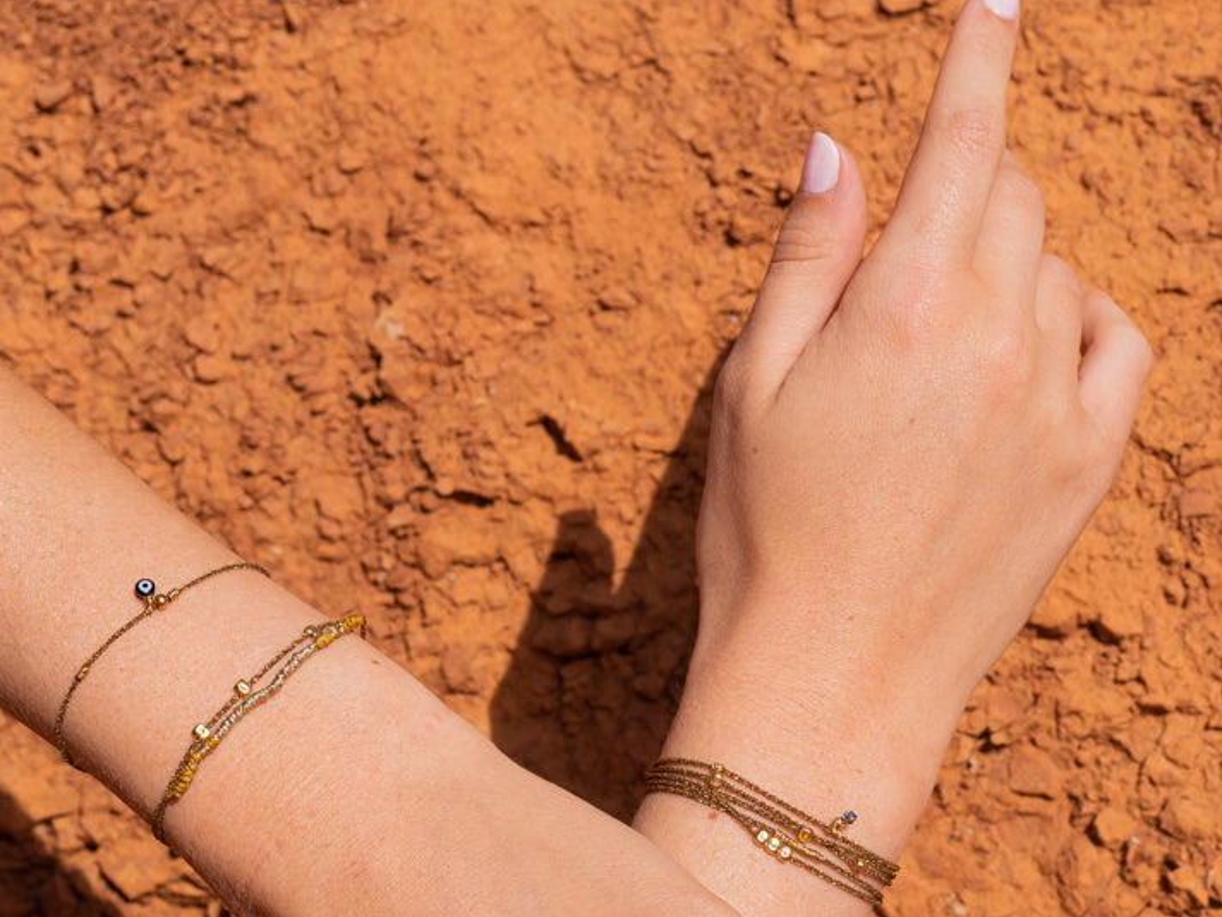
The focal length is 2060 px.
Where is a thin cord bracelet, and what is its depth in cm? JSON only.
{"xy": [778, 825], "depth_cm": 42.2}
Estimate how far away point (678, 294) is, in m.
0.539
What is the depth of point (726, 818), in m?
0.423
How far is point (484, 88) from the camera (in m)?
0.563
